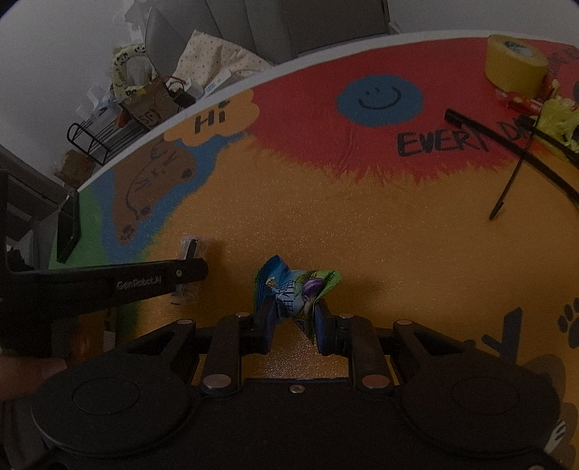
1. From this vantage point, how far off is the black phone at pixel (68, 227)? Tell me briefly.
That's 0.37 meters.
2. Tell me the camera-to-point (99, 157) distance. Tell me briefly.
Point (99, 157) sits about 1.92 meters away.
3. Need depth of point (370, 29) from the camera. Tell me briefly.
That's 1.42 meters.
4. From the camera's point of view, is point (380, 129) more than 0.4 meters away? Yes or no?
No
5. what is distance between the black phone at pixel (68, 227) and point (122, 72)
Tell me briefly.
About 1.34 meters, straight-line.
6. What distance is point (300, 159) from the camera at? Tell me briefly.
Point (300, 159) sits about 0.26 meters away.
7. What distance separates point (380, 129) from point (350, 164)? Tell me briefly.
It's about 0.05 meters.
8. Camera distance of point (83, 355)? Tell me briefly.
It's roughly 0.19 meters from the lens.
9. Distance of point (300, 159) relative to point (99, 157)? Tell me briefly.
roughly 2.57 meters
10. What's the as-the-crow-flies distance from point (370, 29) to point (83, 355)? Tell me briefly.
Estimated: 2.13 meters.
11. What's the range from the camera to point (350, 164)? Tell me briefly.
Roughly 0.24 meters from the viewpoint.
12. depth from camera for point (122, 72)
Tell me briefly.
Estimated at 1.10 meters.
